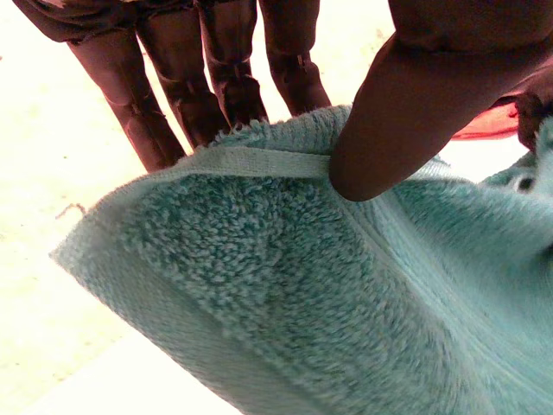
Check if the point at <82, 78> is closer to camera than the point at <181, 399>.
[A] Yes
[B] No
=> [B] No
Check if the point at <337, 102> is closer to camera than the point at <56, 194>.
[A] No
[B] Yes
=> [A] No
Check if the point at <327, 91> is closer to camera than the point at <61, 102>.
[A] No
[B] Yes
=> [A] No
